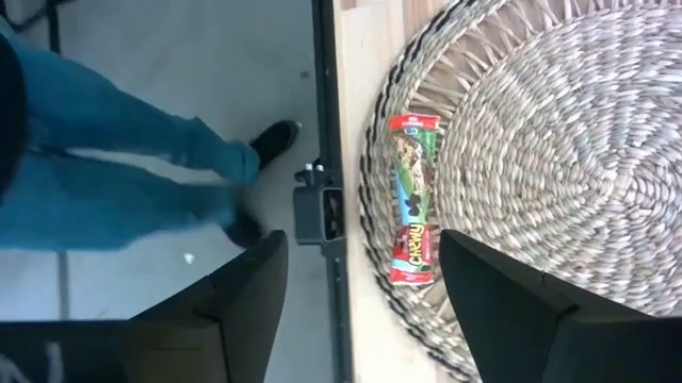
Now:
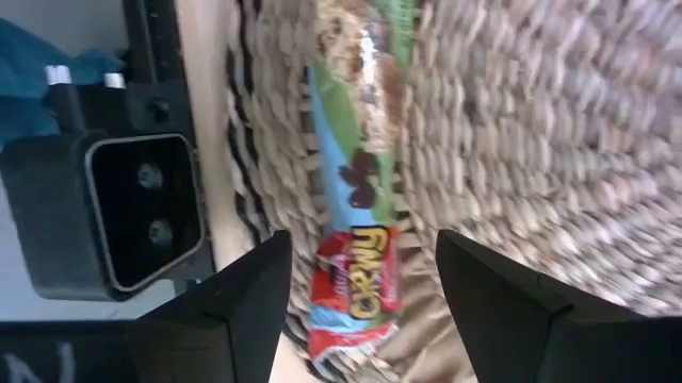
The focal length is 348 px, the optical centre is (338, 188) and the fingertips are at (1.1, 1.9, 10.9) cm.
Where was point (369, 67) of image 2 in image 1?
[417, 164]
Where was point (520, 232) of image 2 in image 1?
[491, 235]
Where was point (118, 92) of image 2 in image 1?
[321, 172]
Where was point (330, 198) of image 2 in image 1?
[401, 214]
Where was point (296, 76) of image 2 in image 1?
[389, 166]
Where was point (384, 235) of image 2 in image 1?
[423, 228]
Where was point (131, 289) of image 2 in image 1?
[328, 241]
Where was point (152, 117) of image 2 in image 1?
[331, 182]
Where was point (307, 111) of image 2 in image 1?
[393, 180]
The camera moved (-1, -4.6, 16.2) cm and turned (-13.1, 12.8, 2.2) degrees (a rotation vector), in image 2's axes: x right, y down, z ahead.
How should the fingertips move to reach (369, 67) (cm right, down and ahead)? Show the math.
Match in image 1: (417, 164)
Lens distortion: small
Corrected for the turn = (417, 164) rotated by (13.1, -12.8, -2.2) degrees = (337, 81)
Disparity in x = 337 - 369 = -32 px
Pixels from centre = 337 - 338 = -1 px
Depth = (focal length * move right - pixels from centre * move ahead) / disparity = (348 * (-1) - (-1) * 16.2) / (-32) = (-348 - (-16.2)) / (-32) = -331.8 / (-32) = 10.4 cm
Right of the camera = (x - centre x) * depth / focal length = (369 - 338) * 10.4 / 348 = 0.9 cm
Down from the camera = (y - centre y) * depth / focal length = (67 - 188) * 10.4 / 348 = -3.6 cm
Offset = (right, down, depth) - fingertips = (0.9, -3.6, 10.4) - (1.1, 1.9, 10.9) = (-0.2, -5.5, -0.5) cm
Between the fingers? no
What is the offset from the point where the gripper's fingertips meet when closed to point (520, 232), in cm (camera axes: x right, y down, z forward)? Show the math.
Match in image 1: (491, 235)
Lens distortion: small
Corrected for the turn = (491, 235) rotated by (13.1, -12.8, -2.2) degrees = (405, 150)
Disparity in x = 405 - 520 = -115 px
Pixels from centre = 405 - 338 = 67 px
Depth = (focal length * move right - pixels from centre * move ahead) / disparity = (348 * (-1) - 67 * 16.2) / (-115) = (-348 - 1085.4) / (-115) = -1433.4 / (-115) = 12.5 cm
Right of the camera = (x - centre x) * depth / focal length = (520 - 338) * 12.5 / 348 = 6.5 cm
Down from the camera = (y - centre y) * depth / focal length = (232 - 188) * 12.5 / 348 = 1.6 cm
Offset = (right, down, depth) - fingertips = (6.5, 1.6, 12.5) - (1.1, 1.9, 10.9) = (5.4, -0.3, 1.6) cm
Between the fingers? no
